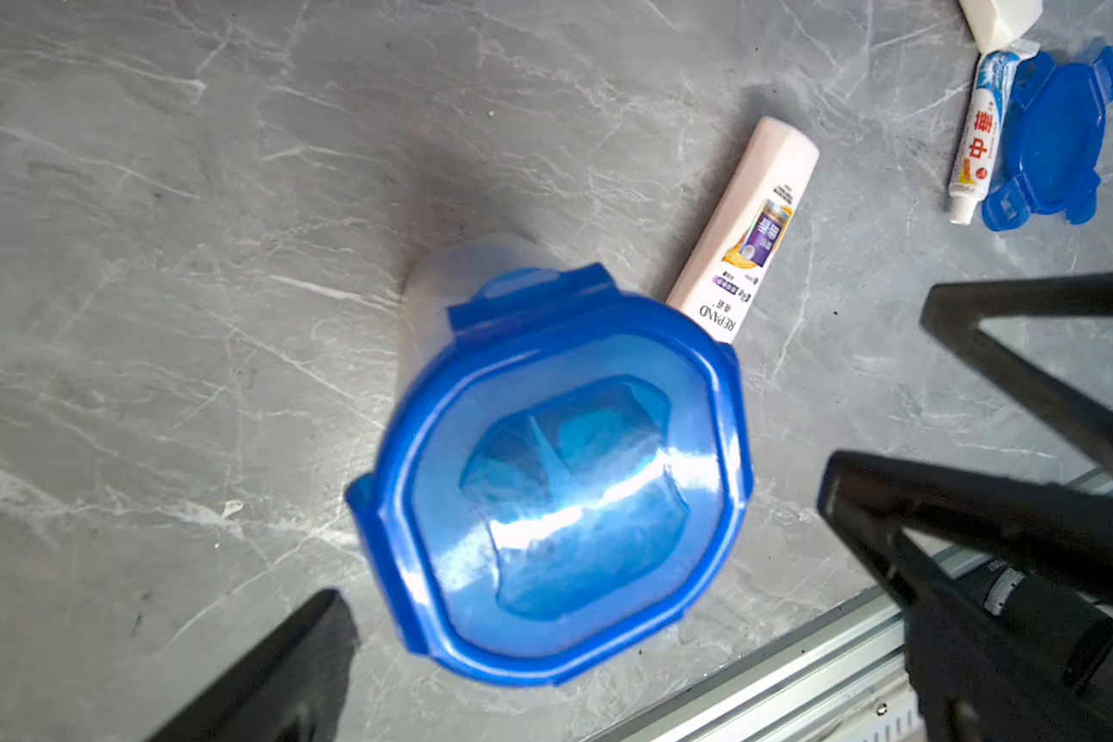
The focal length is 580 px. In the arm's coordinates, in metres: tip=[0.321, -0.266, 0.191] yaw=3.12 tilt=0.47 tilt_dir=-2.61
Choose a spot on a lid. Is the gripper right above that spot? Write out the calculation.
Lid: pixel (559, 472)
Where the gripper would land: (585, 528)
Error right in the picture: about -0.004 m
Error up in the picture: about 0.012 m
Picture right, in the arm's axes = (cos(yaw), sin(yaw)) = (cos(3.12), sin(3.12)) = (-1.000, 0.022)
Picture up, in the arm's axes = (-sin(yaw), cos(yaw)) = (-0.022, -1.000)
Move = error right * picture right + error up * picture up = -0.004 * (-1.000, 0.022) + 0.012 * (-0.022, -1.000) = (0.004, -0.012) m
Target = tip + move = (0.321, -0.266) + (0.004, -0.012) = (0.325, -0.278) m
Length of the move = sqrt(0.004^2 + (-0.012)^2) = 0.013 m
Lined up (within 0.02 m)? 0.013 < 0.02, so yes
